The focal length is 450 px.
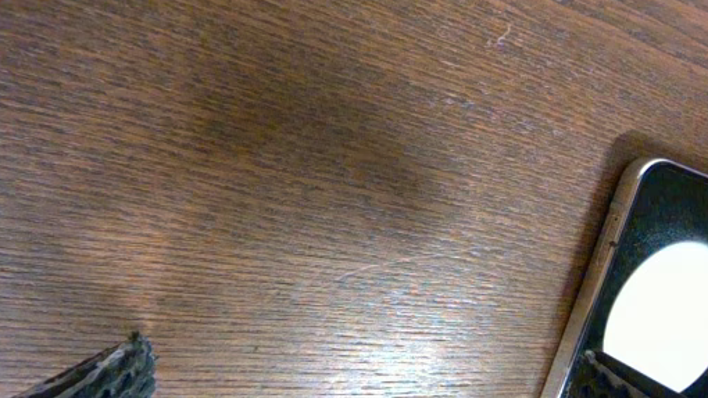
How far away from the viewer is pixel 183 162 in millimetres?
98

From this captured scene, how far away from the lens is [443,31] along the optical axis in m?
0.109

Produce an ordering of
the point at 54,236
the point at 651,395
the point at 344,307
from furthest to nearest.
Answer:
the point at 344,307 > the point at 54,236 > the point at 651,395

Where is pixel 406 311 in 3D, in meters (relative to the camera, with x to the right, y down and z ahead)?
(0.014, 0.030, 0.119)

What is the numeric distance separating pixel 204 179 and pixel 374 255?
1.74 inches

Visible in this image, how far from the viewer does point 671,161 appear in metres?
0.128

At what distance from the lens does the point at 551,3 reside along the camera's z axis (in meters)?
0.116

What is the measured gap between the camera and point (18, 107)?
0.088 meters

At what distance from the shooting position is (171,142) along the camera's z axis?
3.79 inches

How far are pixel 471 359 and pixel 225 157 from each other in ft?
0.288

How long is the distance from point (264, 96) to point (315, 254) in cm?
3.8

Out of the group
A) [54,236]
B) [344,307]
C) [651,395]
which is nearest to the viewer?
[651,395]

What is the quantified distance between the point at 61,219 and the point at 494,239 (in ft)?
0.337

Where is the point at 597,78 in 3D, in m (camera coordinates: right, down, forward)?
(0.068, -0.034, 0.124)

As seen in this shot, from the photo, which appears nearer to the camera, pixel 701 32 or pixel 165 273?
pixel 165 273

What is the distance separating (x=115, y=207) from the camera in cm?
9.5

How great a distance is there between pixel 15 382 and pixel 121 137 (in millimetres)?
56

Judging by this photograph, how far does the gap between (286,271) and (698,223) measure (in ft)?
0.418

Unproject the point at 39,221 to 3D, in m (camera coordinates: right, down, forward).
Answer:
(-0.063, 0.005, 0.092)

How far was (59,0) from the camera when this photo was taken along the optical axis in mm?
87

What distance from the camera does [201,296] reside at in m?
0.103
